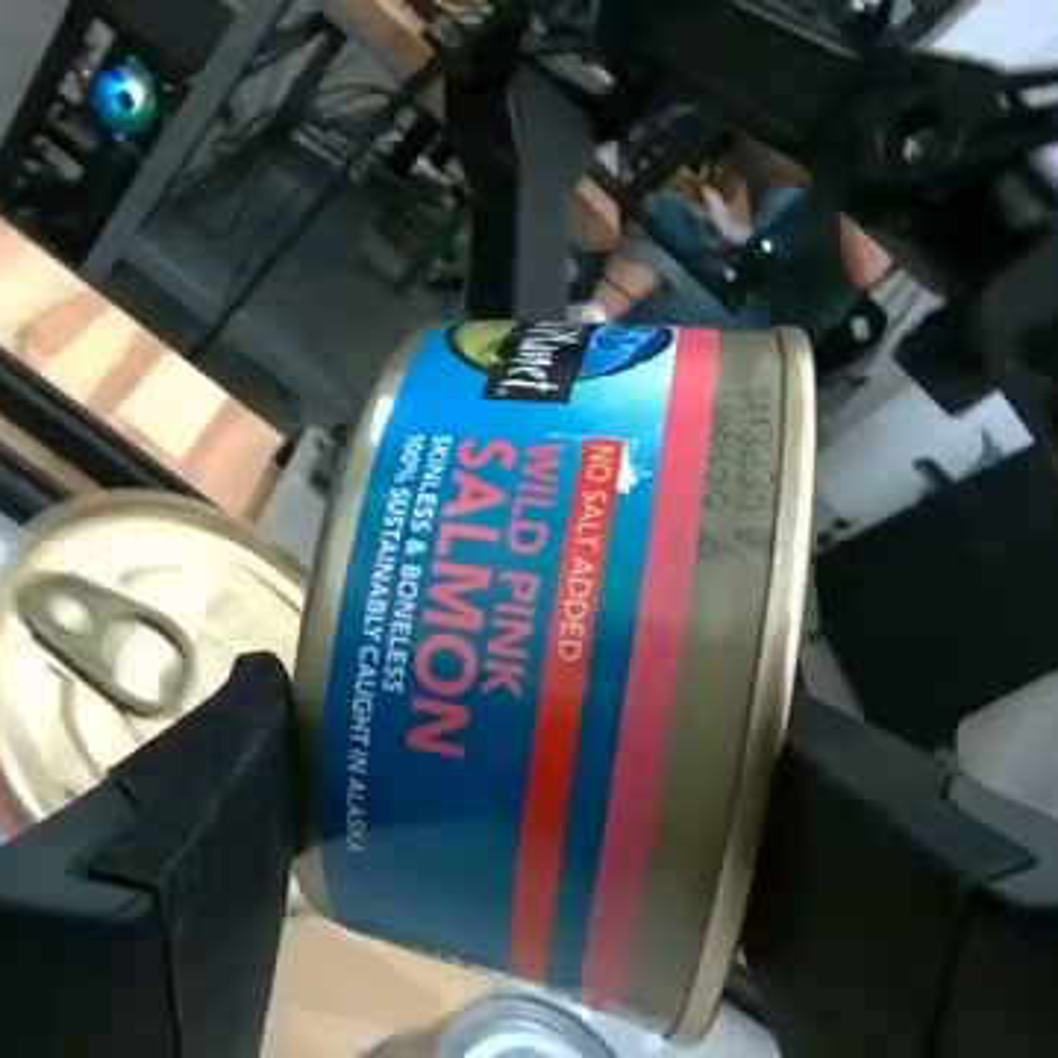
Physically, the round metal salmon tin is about 6.5 cm in length.
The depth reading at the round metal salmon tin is 8.3 cm.
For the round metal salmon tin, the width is 4.3 cm.
